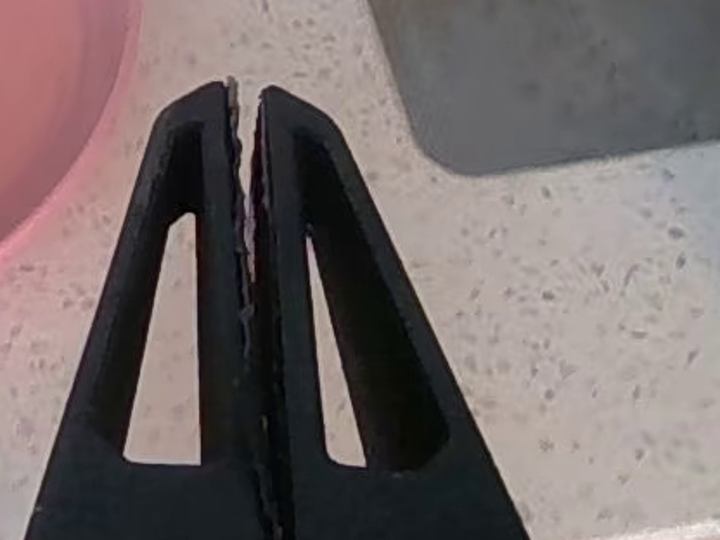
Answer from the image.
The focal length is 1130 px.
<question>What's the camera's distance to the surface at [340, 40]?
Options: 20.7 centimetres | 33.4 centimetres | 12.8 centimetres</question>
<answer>33.4 centimetres</answer>
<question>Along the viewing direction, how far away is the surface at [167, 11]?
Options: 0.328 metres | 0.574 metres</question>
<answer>0.328 metres</answer>
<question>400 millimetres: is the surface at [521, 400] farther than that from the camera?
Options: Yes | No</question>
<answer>No</answer>
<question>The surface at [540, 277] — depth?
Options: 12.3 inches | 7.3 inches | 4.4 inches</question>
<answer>12.3 inches</answer>
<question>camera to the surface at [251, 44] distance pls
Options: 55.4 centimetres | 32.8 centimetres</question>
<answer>32.8 centimetres</answer>
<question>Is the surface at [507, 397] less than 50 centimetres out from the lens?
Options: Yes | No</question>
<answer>Yes</answer>
